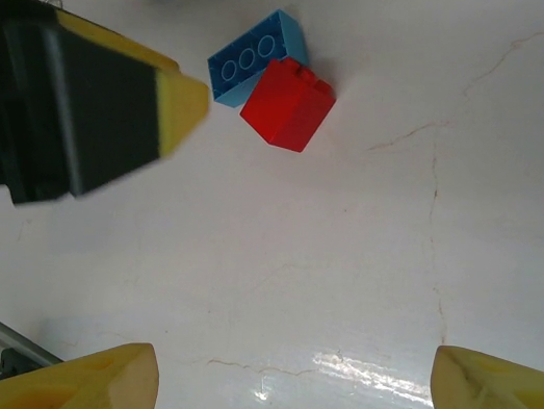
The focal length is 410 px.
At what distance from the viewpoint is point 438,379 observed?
8.8 centimetres

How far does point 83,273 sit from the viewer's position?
41.8 centimetres

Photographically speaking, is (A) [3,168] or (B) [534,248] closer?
(A) [3,168]

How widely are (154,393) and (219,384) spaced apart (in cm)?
21.3

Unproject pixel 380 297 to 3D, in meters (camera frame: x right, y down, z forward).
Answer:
(0.058, 0.050, 0.216)

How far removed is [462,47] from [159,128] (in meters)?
0.148

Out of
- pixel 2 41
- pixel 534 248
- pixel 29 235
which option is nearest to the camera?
pixel 2 41

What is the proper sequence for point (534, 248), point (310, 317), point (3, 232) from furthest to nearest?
point (3, 232) > point (310, 317) > point (534, 248)

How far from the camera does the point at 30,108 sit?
143 mm

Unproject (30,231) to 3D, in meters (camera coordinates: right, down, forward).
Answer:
(-0.293, 0.033, 0.504)

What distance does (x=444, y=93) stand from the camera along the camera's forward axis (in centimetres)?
20.1

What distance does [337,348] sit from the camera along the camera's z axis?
0.230 m

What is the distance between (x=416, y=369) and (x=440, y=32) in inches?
6.72

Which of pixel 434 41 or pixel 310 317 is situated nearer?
pixel 434 41

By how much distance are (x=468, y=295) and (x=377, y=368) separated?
0.212 ft

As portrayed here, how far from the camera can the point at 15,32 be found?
0.131 m

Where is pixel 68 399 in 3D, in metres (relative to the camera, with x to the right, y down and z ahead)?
(-0.035, 0.033, 0.070)

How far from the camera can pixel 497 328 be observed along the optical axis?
17.9 cm

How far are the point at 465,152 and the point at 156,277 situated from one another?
0.255m

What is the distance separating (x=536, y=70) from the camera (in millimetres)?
176

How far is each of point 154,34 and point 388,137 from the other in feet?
0.796

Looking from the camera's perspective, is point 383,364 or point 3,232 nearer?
point 383,364

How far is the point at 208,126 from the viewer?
0.309 metres
